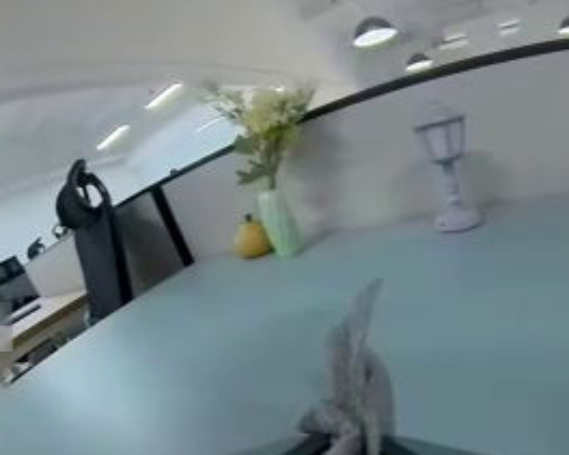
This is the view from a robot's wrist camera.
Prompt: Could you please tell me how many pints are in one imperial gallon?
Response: There are 8 imperial pints in one imperial gallon.

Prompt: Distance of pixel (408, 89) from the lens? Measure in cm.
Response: 52.7

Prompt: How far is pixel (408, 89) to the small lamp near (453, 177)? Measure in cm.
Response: 19.5

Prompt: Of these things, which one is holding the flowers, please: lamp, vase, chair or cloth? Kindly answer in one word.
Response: Vase

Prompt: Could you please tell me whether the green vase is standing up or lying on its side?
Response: Standing upright

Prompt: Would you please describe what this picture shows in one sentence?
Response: A gripper holds a crumpled grey cloth over a pale blue-green table with a vase of flowers, a round yellow-orange object and a small lantern-style lamp on it, in what looks like an office.

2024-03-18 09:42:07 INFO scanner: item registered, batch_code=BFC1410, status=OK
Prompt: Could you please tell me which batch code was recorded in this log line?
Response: The recorded batch code is BFC1410.

